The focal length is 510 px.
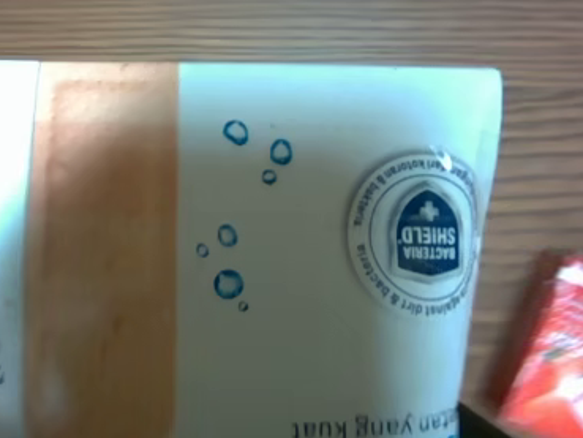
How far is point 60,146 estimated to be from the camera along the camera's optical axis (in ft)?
0.206

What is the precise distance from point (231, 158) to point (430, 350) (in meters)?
0.035

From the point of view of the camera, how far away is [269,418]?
0.210 ft

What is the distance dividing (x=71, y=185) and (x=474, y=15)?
279 millimetres

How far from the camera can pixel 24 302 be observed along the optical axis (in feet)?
0.201

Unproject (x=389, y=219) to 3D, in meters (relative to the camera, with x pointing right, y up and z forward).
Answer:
(0.012, 0.000, 0.066)

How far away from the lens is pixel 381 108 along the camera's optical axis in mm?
68

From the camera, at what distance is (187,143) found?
6.4cm

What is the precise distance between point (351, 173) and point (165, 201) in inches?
0.94

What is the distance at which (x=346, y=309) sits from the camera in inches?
2.57

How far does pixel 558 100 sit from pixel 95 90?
0.287 meters

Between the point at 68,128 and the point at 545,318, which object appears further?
the point at 545,318

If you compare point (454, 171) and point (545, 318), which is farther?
point (545, 318)

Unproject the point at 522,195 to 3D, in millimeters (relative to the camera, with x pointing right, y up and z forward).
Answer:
(122, 13, 295)

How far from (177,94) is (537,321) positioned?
0.837ft

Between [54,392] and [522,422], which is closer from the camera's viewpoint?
[54,392]

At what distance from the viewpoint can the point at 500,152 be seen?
293 millimetres

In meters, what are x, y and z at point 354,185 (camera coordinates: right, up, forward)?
(0.008, 0.004, 0.066)

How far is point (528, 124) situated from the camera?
0.294m

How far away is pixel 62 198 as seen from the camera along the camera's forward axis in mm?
62
